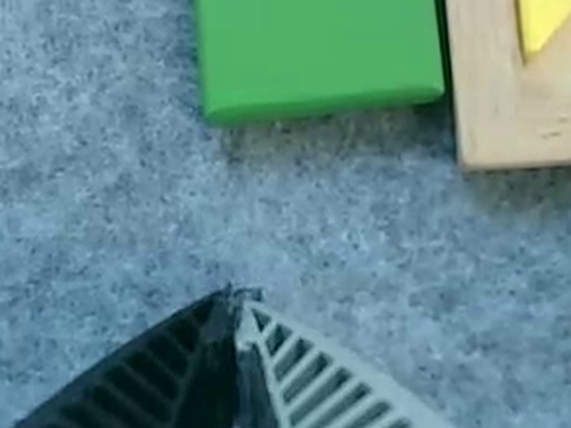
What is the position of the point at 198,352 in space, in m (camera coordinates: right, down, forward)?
(-0.011, 0.018, 0.113)

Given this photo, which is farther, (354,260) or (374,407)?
(354,260)

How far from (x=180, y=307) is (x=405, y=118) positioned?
4.4cm

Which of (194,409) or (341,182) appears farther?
(341,182)

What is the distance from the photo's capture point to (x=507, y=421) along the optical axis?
0.13 metres

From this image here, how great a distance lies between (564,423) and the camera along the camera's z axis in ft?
0.41

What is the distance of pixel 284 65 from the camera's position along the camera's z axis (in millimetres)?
122

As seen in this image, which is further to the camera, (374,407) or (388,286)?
(388,286)

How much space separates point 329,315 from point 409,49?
0.04 metres

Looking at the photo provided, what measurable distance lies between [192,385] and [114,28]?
59 mm

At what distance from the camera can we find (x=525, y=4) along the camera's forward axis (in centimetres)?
12.0

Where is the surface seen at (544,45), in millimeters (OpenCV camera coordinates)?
(37, -24, 125)

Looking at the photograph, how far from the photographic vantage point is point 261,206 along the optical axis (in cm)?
13.2

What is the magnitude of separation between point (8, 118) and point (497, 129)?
0.242 ft

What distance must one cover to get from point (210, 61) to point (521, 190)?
0.05 metres

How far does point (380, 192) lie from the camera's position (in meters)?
0.13

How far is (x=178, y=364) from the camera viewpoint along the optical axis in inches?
4.44

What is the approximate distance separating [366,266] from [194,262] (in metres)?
0.03

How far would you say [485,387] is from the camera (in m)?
0.13

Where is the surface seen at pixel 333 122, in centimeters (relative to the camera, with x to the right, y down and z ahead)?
(0.7, -1.4, 13.1)

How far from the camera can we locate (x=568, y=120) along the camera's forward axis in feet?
0.39
